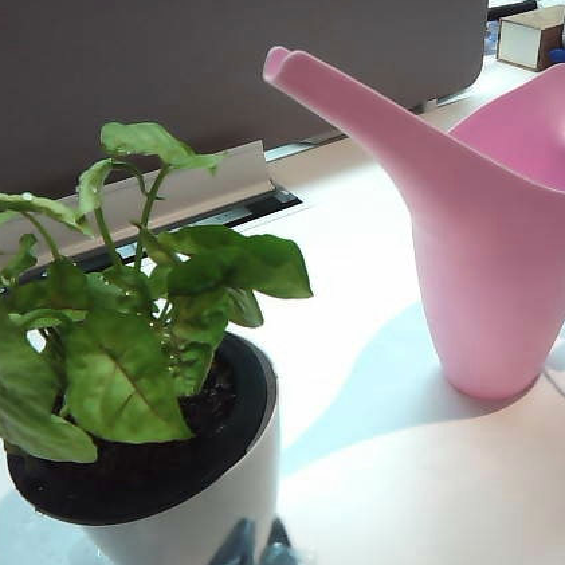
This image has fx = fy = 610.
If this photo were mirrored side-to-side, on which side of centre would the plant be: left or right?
right
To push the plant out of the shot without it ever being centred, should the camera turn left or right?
right
